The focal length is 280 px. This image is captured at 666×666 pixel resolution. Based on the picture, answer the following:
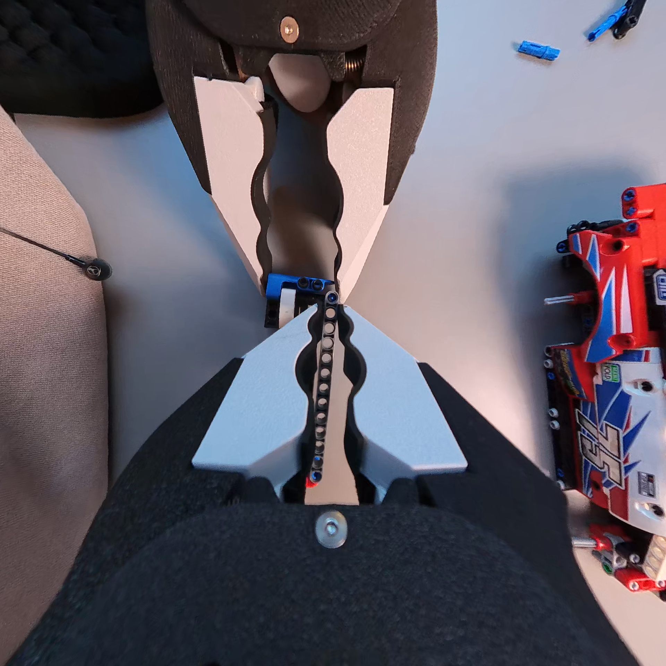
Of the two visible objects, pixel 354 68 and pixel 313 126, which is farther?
pixel 313 126

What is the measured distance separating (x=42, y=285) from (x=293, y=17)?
0.533ft

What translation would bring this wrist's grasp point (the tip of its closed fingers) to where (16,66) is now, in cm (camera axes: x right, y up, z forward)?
(-17.6, 13.3, 0.2)

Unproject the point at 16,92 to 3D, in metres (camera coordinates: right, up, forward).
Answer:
(-0.183, 0.139, 0.162)

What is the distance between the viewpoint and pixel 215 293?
0.18 m

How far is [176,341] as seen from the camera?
0.18m

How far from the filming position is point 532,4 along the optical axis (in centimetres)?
17.8

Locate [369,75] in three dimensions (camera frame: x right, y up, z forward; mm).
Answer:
(13, 90, 97)

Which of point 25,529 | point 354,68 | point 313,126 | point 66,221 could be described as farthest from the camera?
point 313,126

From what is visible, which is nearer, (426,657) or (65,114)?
(426,657)

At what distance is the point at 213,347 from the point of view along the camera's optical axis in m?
0.18

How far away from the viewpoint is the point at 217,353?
18.2 cm

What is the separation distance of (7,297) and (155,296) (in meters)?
0.06

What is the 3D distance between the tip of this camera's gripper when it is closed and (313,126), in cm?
12.0

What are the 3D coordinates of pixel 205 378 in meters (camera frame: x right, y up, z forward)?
(-0.083, -0.030, 0.182)

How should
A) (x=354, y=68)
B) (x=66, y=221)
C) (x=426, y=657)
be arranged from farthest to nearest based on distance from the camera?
(x=66, y=221), (x=354, y=68), (x=426, y=657)

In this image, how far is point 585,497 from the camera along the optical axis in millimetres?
188

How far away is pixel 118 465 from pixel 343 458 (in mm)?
146

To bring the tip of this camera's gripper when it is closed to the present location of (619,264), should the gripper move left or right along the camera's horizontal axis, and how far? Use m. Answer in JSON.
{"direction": "right", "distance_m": 0.142}

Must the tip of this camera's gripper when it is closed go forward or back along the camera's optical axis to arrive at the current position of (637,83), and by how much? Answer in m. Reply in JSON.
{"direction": "forward", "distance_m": 0.028}

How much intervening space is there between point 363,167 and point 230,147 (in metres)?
0.06

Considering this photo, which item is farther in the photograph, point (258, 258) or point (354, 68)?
point (258, 258)

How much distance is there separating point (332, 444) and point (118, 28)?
10.73 inches

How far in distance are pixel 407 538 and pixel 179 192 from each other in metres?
0.21

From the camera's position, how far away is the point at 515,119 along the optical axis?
0.591 feet

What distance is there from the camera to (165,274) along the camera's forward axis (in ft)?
0.59

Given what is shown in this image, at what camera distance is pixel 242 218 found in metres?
0.13
